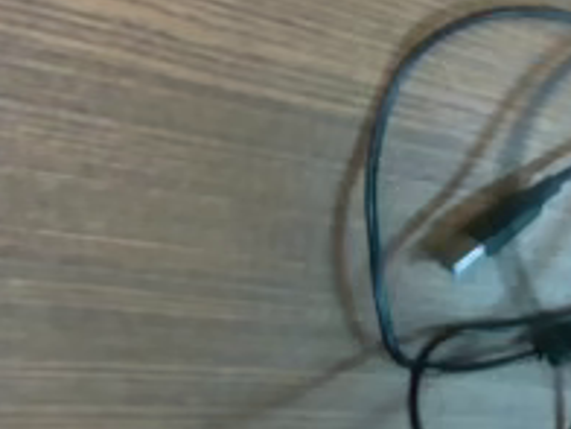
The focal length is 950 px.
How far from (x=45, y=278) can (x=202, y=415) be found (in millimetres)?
60

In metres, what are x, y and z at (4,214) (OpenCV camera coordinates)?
(-0.068, 0.001, 0.259)

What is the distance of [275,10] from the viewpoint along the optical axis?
0.278m

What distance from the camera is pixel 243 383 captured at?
290 millimetres

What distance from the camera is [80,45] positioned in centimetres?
26.1

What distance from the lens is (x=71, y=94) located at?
0.261 meters

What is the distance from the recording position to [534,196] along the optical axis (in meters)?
0.319

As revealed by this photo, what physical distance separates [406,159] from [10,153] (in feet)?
0.370

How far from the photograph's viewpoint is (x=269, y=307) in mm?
290

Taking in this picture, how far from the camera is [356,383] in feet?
1.000

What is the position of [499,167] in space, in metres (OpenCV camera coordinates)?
(0.072, -0.016, 0.313)

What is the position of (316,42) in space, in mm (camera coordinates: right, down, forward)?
(10, -49, 283)

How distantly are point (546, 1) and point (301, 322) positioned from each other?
0.133m

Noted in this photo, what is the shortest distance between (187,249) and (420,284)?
0.255 feet

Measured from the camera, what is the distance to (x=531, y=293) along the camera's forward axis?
0.326 meters

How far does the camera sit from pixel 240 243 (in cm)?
28.3
